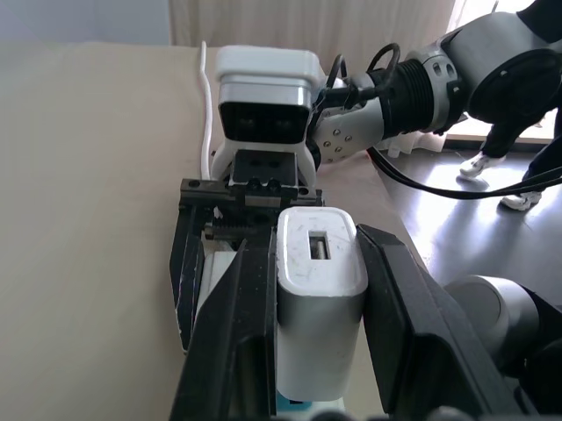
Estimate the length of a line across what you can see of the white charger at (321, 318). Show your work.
True span ≈ 5.7 cm
Endpoints: (321, 207), (322, 401)
Span in the image = sqrt((322 - 321)^2 + (401 - 207)^2) = 194 px
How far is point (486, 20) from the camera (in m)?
0.255
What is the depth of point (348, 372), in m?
0.098
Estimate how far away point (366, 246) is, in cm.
8.7
